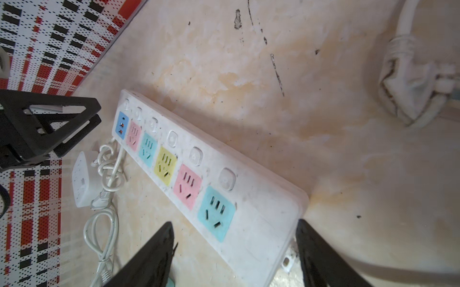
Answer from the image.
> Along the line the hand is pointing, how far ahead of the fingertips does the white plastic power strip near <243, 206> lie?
around 3.5 centimetres
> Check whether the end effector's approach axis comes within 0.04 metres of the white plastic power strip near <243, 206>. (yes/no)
yes
